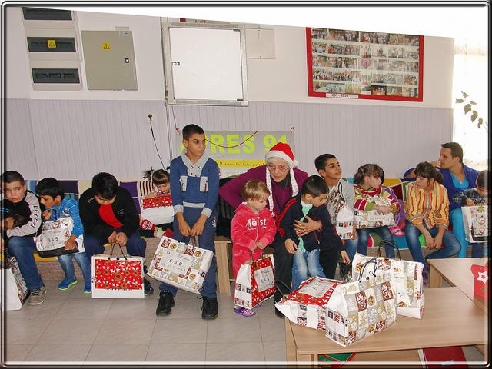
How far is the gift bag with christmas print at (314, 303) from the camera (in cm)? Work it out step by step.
Edge pixels: (318, 277), (297, 324)
Real size ≈ 25.2 cm
Apparent size = √((318 − 297)² + (324 − 277)²) = 51 px
Focal length ≈ 370 px
Distance = focal length × real size / apparent size = 370 × 25.2 / 51 = 182.8 cm
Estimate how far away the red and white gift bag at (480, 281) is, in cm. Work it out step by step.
Edge pixels: (478, 264), (481, 298)
Real size ≈ 18.1 cm
Apparent size = √((481 − 478)² + (298 − 264)²) = 34 px
Distance = focal length × real size / apparent size = 370 × 18.1 / 34 = 197.0 cm
